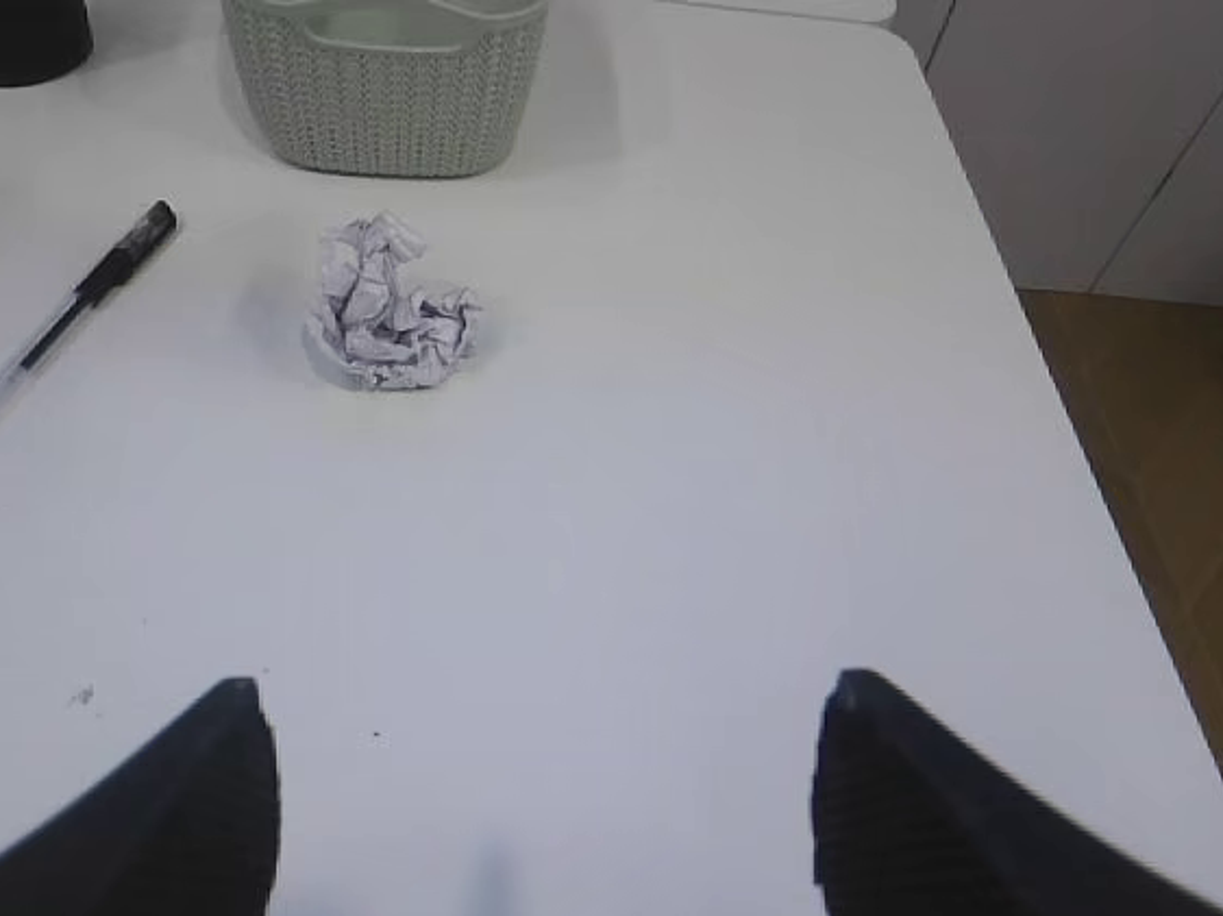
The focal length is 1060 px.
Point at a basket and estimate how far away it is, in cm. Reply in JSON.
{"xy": [390, 88], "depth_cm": 48.1}
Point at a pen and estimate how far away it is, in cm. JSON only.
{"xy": [149, 233], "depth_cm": 47.7}
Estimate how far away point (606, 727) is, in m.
0.36
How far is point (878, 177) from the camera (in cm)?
58.0
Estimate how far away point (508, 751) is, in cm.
35.0
